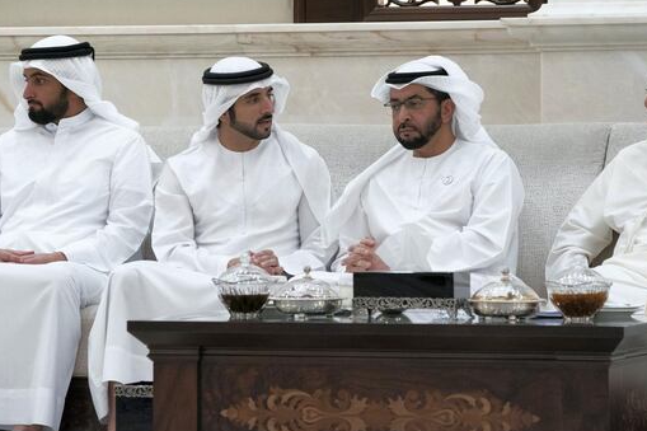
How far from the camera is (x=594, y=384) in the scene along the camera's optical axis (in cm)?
718

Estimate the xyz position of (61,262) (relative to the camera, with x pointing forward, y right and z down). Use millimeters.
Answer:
(9641, -855, 154)

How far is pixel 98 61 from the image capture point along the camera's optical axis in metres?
12.2

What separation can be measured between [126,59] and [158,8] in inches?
55.7

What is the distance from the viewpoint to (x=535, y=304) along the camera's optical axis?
24.6 ft

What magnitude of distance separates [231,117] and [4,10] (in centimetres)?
369

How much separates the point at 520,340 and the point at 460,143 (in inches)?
112

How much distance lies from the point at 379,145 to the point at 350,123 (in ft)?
4.08

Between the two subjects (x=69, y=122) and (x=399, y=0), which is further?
(x=399, y=0)

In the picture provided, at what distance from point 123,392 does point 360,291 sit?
2.33 feet

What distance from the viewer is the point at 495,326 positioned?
7222 mm

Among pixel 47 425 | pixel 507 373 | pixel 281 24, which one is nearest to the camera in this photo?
pixel 507 373

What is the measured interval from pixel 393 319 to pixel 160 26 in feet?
16.3

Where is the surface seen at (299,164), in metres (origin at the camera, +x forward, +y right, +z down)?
(10.14, -0.08, -0.17)

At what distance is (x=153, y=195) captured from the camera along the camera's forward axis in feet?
34.0

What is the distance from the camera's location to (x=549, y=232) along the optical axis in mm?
10000

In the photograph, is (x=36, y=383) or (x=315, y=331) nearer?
(x=315, y=331)

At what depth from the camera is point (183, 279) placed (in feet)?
30.5

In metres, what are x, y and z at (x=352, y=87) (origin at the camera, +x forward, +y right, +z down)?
(11.80, 0.12, -0.51)

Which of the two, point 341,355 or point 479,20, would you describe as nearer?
point 341,355

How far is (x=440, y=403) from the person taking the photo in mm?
7362

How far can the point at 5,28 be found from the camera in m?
12.4

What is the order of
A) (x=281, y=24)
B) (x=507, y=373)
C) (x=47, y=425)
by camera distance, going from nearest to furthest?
(x=507, y=373) → (x=47, y=425) → (x=281, y=24)
